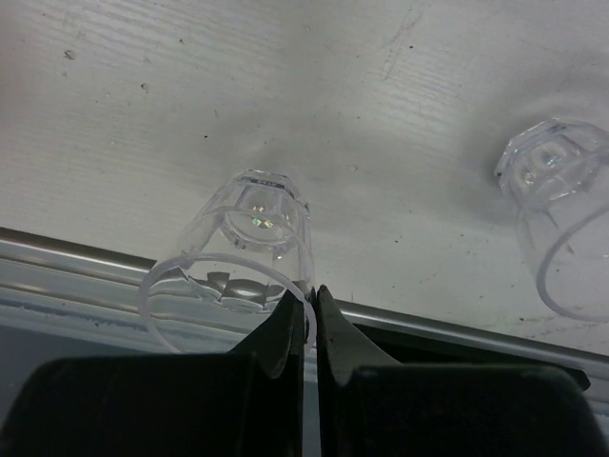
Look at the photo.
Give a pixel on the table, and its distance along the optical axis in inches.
x=285, y=75, 6.3in
